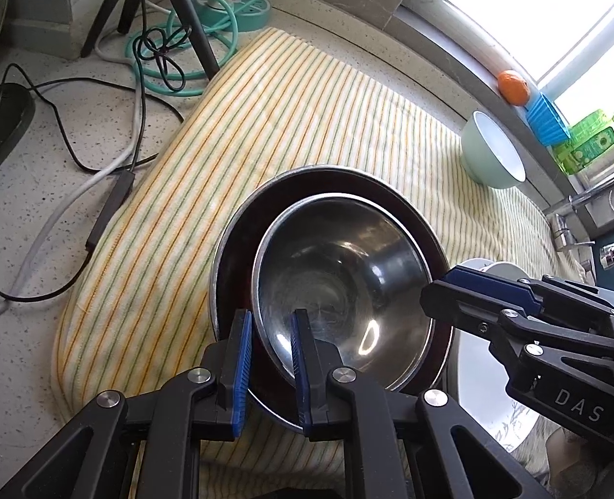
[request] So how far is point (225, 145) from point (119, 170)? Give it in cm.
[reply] 9.4 centimetres
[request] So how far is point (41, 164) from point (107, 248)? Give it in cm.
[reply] 13.3 centimetres
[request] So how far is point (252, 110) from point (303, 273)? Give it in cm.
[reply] 16.3 centimetres
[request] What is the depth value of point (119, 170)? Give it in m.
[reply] 0.208 metres
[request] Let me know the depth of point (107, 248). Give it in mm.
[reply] 163 millimetres
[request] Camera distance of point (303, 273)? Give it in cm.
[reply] 16.6 centimetres
